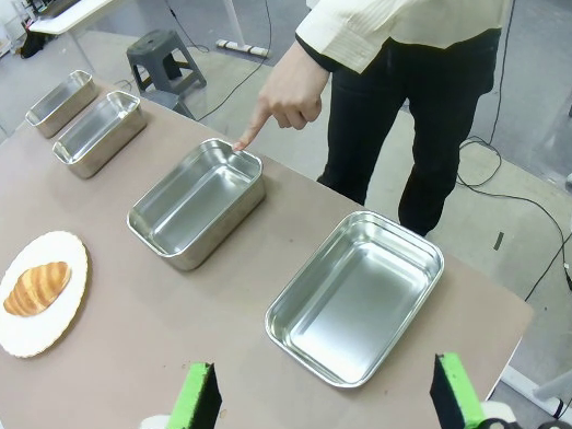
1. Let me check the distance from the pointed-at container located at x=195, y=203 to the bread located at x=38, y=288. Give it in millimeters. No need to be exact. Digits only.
279
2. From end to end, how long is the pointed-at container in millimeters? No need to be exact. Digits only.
191
